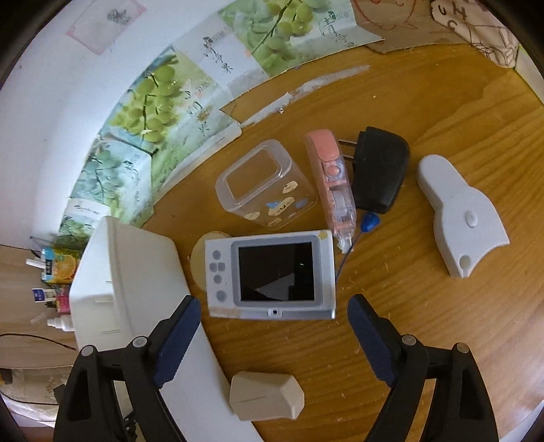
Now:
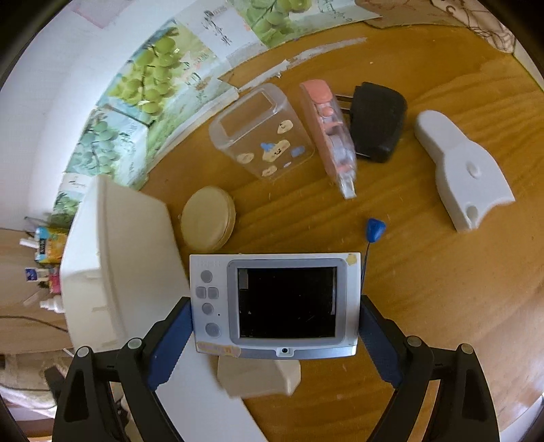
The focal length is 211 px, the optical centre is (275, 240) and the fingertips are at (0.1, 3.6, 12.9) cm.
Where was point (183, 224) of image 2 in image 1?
[192, 266]
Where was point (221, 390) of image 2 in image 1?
[232, 415]
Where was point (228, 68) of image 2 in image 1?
[230, 97]
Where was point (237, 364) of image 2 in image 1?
[247, 391]
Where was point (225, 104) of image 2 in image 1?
[229, 140]
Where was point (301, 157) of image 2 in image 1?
[305, 207]
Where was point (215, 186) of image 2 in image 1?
[222, 232]
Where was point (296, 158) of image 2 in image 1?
[300, 209]
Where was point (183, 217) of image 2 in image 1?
[191, 258]
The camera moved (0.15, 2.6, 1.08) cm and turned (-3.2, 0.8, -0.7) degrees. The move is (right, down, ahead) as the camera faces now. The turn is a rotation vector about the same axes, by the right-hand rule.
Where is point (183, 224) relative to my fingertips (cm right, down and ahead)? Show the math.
Same point in image 1: (192, 266)
Lens distortion: too large to triangulate
Estimated depth ~ 16.7 cm
Right of the camera ~ -7.8 cm
Down from the camera ~ -1.3 cm
From the fingertips = (right, down, depth) - fingertips = (-7.8, -1.3, 16.7) - (0.1, 3.6, 12.9) = (-7.9, -4.9, 3.8) cm
Between the fingers? no
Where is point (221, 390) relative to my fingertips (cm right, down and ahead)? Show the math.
Same point in image 1: (232, 415)
Lens distortion: too large to triangulate
Estimated depth ~ 13.6 cm
Right of the camera ~ -4.4 cm
Down from the camera ~ 12.3 cm
From the fingertips = (right, down, depth) - fingertips = (-4.4, 12.3, 13.6) - (0.1, 3.6, 12.9) = (-4.5, 8.7, 0.7) cm
Between the fingers? no
